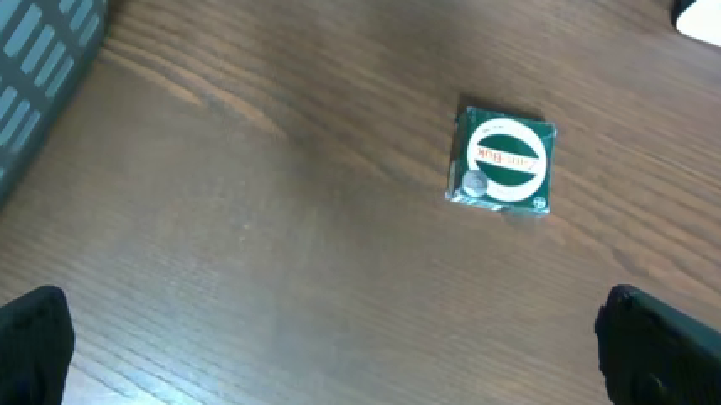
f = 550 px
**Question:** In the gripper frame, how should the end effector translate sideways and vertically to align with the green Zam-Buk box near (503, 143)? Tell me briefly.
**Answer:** You'd move 0.116 metres right and 0.100 metres down.

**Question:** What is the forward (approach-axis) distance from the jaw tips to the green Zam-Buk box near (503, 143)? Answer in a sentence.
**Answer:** The approach-axis offset between the TCP and the green Zam-Buk box near (503, 143) is 0.253 metres.

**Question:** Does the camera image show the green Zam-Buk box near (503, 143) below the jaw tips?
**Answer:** No.

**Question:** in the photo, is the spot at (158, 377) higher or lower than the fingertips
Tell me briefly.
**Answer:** The spot at (158, 377) is lower in the photo.

